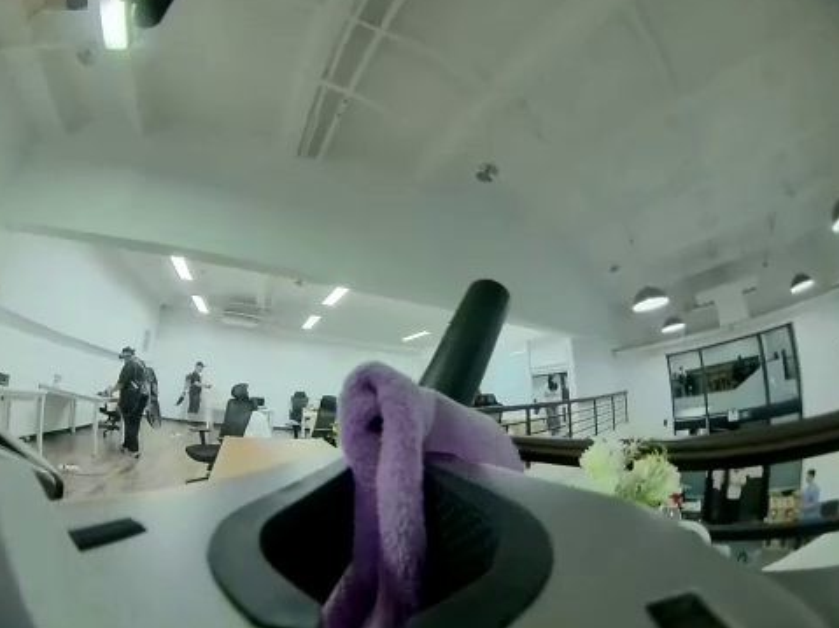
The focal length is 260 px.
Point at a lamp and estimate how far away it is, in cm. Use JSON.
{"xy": [466, 338], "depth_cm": 19.5}
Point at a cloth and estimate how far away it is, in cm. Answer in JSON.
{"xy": [387, 471], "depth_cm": 7.4}
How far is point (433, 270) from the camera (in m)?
2.767
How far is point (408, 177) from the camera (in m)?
2.729
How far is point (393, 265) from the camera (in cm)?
256.8
